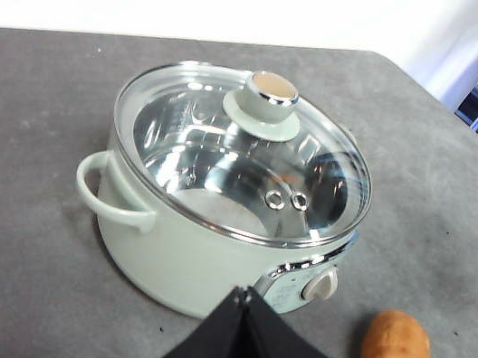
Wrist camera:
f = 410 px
Input: image from the wrist: is it up or down to get on the potato at x=396, y=343
Output: down
Input: Please report the left/right offset of the pot at x=233, y=185 from the gripper.
Output: left by 0.5 in
Input: Would a 19 in advance of the TCP along its approach vector fall short of the pot at x=233, y=185? (yes/no)
Output: no
Input: Forward distance along the tool axis, fingertips to the potato at x=396, y=343?
Output: approx. 8.1 in
Input: The gripper needs to line up with the potato at x=396, y=343; what side-to-side move does that take?
Output: right by 5.6 in
